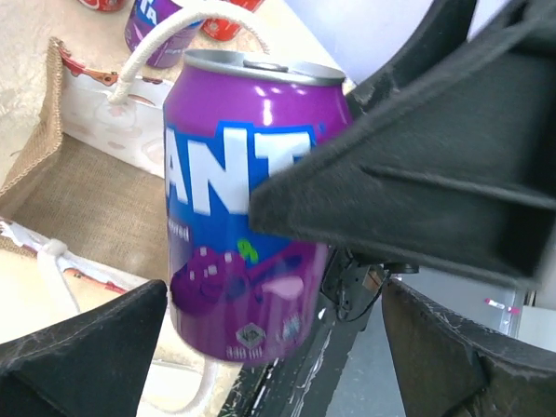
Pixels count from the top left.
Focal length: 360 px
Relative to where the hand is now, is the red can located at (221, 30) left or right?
left
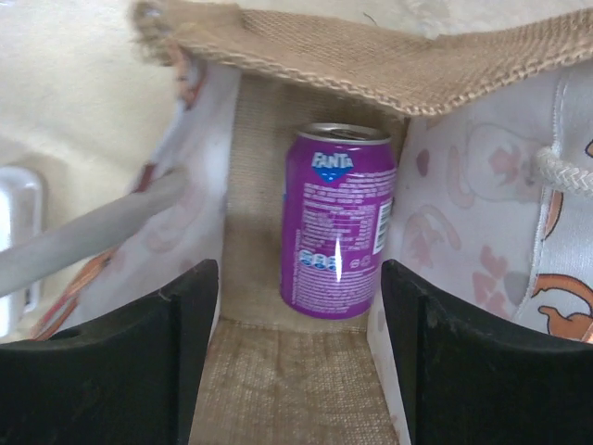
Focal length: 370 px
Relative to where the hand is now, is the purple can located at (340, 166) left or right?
right
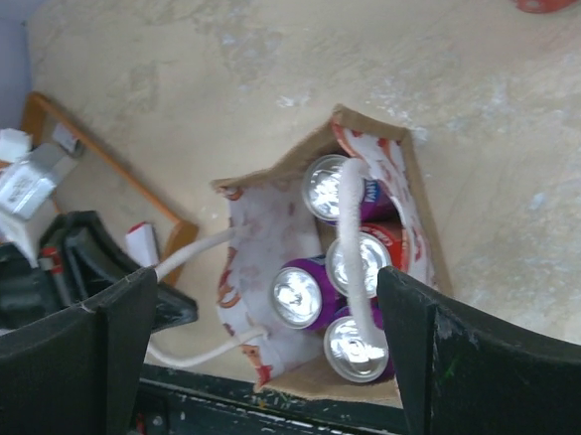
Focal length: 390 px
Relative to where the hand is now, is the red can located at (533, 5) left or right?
right
